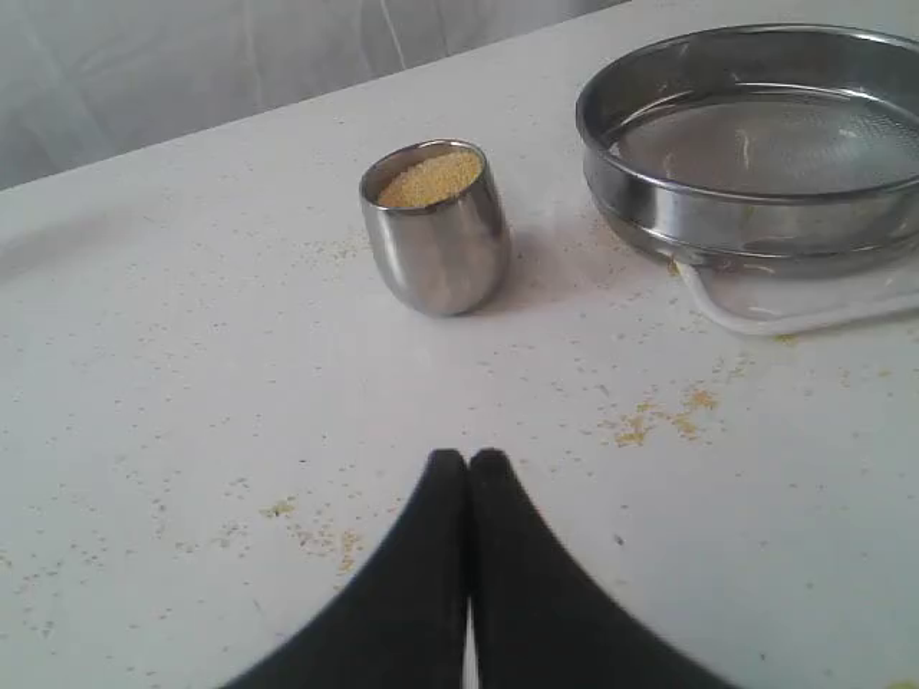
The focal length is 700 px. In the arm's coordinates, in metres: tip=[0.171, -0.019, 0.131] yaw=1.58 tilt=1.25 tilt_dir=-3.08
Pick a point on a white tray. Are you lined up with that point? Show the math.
White tray: pixel (804, 300)
Spot straight below the gripper: below the picture
Gap right in the picture ≈ 0.144 m
Gap up in the picture ≈ 0.194 m
Picture right, in the arm's axes = (cos(yaw), sin(yaw)) = (cos(1.58), sin(1.58)) = (-0.009, 1.000)
Picture up, in the arm's axes = (-sin(yaw), cos(yaw)) = (-1.000, -0.009)
Move = gap right × picture right + gap up × picture up = 0.144 × (-0.009, 1.000) + 0.194 × (-1.000, -0.009) = (-0.195, 0.142) m
New position = tip + move = (0.171, -0.019) + (-0.195, 0.142) = (-0.024, 0.123) m
Distance to move = √((-0.195)² + 0.142²) = 0.241 m
Lined up (within 0.02 m)? 0.241 ≥ 0.02, so no
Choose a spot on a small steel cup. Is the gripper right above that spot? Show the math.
Small steel cup: pixel (438, 231)
Spot straight below the gripper: below the picture
Gap right in the picture ≈ -0.023 m
Gap up in the picture ≈ 0.211 m
Picture right, in the arm's axes = (cos(yaw), sin(yaw)) = (cos(1.58), sin(1.58)) = (-0.009, 1.000)
Picture up, in the arm's axes = (-sin(yaw), cos(yaw)) = (-1.000, -0.009)
Move = gap right × picture right + gap up × picture up = -0.023 × (-0.009, 1.000) + 0.211 × (-1.000, -0.009) = (-0.211, -0.025) m
New position = tip + move = (0.171, -0.019) + (-0.211, -0.025) = (-0.040, -0.044) m
Distance to move = √((-0.211)² + (-0.025)²) = 0.212 m
Lined up (within 0.02 m)? 0.212 ≥ 0.02, so no
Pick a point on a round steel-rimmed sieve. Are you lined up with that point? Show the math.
Round steel-rimmed sieve: pixel (754, 137)
Spot straight below the gripper: below the picture
Gap right in the picture ≈ 0.168 m
Gap up in the picture ≈ 0.347 m
Picture right, in the arm's axes = (cos(yaw), sin(yaw)) = (cos(1.58), sin(1.58)) = (-0.009, 1.000)
Picture up, in the arm's axes = (-sin(yaw), cos(yaw)) = (-1.000, -0.009)
Move = gap right × picture right + gap up × picture up = 0.168 × (-0.009, 1.000) + 0.347 × (-1.000, -0.009) = (-0.349, 0.165) m
New position = tip + move = (0.171, -0.019) + (-0.349, 0.165) = (-0.178, 0.146) m
Distance to move = √((-0.349)² + 0.165²) = 0.386 m
Lined up (within 0.02 m)? 0.386 ≥ 0.02, so no
